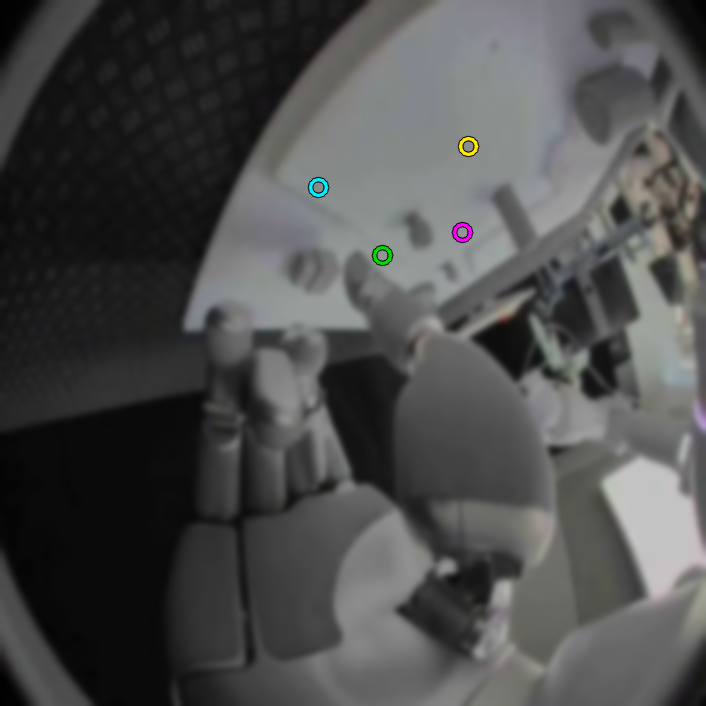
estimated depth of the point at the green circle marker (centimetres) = 16.0
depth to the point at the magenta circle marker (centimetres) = 15.2
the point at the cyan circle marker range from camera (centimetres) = 7.4
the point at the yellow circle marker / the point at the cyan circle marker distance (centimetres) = 7.0
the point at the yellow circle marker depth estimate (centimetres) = 7.7
